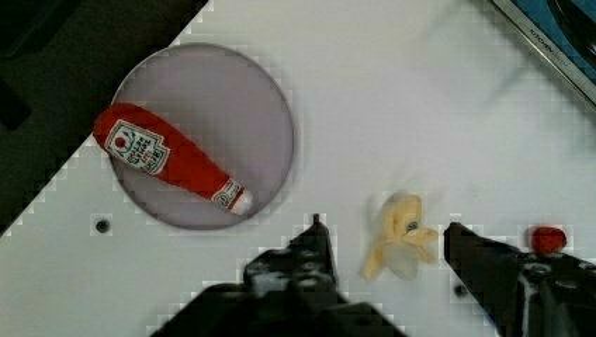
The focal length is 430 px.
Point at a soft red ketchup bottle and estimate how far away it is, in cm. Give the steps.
Pixel: (169, 159)
Opposite edges: (99, 118), (251, 194)
Apparent size = √((251 − 99)² + (194 − 118)²) = 170 px
Actual size ≈ 20.8 cm
Depth = focal length × actual size ÷ apparent size = 430 × 20.8 ÷ 170 = 52.6 cm
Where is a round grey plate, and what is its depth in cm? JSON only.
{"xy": [242, 98], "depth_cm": 60.1}
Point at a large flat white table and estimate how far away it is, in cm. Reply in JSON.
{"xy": [392, 111], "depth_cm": 60.7}
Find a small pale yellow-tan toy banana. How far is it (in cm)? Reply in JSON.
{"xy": [398, 236], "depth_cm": 60.4}
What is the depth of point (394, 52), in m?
0.607
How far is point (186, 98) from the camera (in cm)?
58.9
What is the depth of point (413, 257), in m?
0.607
